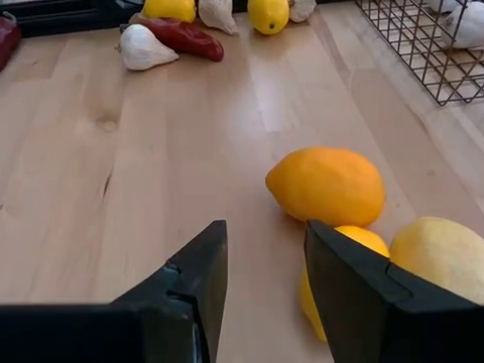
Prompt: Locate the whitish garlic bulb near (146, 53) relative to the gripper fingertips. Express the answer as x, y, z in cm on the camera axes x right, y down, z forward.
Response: (-10.7, -16.2, 26.0)

